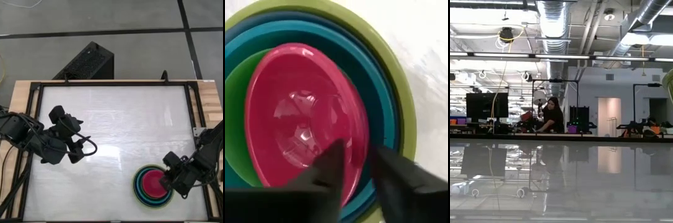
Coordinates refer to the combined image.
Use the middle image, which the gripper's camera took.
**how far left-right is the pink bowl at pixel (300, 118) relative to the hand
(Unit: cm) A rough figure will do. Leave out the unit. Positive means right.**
-4

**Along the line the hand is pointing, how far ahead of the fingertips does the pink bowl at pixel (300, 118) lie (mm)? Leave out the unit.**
31

